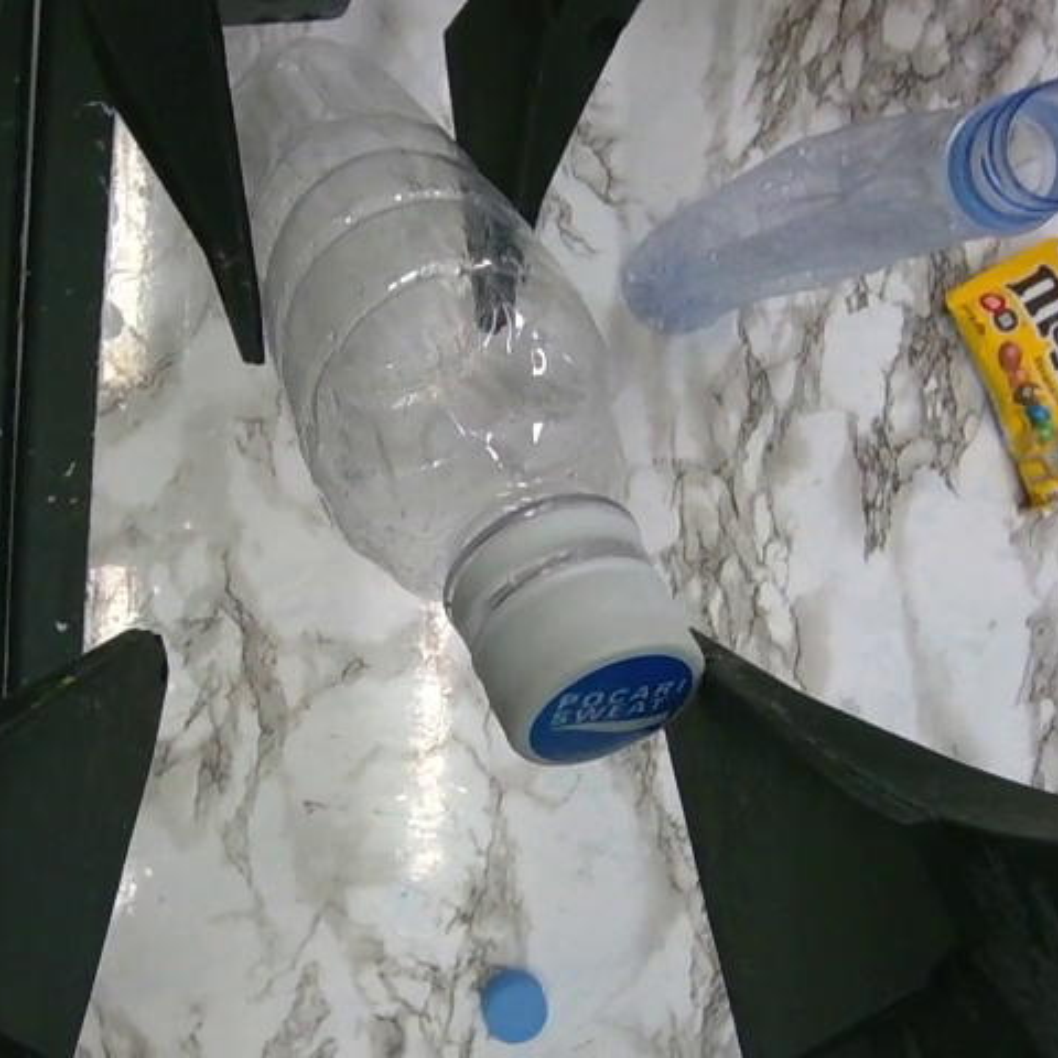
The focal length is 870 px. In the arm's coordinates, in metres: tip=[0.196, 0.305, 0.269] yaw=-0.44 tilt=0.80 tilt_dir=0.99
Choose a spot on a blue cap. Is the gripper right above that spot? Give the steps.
Blue cap: at (512, 997)
Where the gripper would land: (352, 533)
Offset right in the image ≈ 0.073 m
Offset up in the image ≈ -0.230 m
Image right, in the arm's axes = (cos(yaw), sin(yaw)) = (cos(-0.44), sin(-0.44)) = (0.905, -0.426)
Image up, in the arm's axes = (-sin(yaw), cos(yaw)) = (0.426, 0.905)
Move = offset right × image right + offset up × image up = 0.073 × (0.905, -0.426) + (-0.230) × (0.426, 0.905) = (-0.032, -0.239) m
Goal = tip + move = (0.196, 0.305) + (-0.032, -0.239) = (0.164, 0.066) m
Distance to move = √((-0.032)² + (-0.239)²) = 0.241 m
Lined up (within 0.02 m)? 0.241 ≥ 0.02, so no
